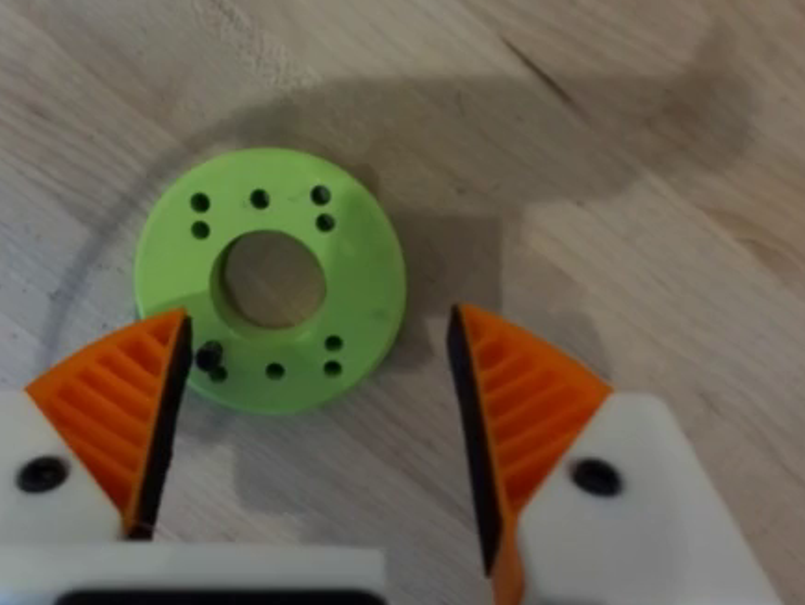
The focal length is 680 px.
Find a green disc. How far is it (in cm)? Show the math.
Pixel: (325, 351)
Edges: (195, 169), (350, 386)
Size in the image = sqrt((350 - 195)^2 + (386 - 169)^2) = 267 px
True size ≈ 8.6 cm
Distance from the camera = focal length * true size / size in the image = 680 * 8.6 / 267 = 21.9 cm
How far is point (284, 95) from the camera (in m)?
0.223
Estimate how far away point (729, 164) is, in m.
0.220
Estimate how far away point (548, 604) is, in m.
0.104
